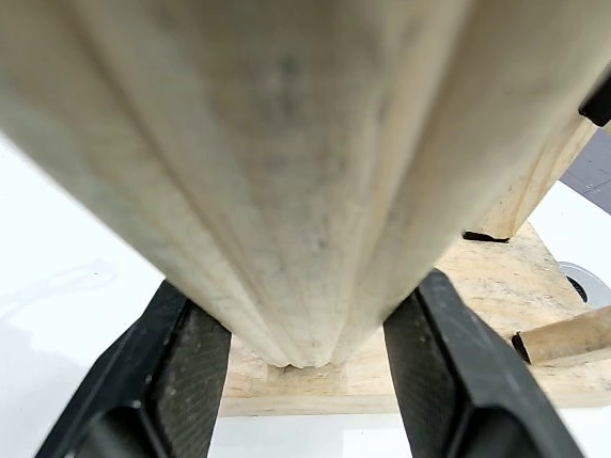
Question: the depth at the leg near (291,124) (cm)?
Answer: 3.6 cm

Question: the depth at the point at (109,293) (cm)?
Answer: 18.5 cm

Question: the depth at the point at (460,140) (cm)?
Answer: 4.0 cm

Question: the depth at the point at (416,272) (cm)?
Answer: 6.2 cm

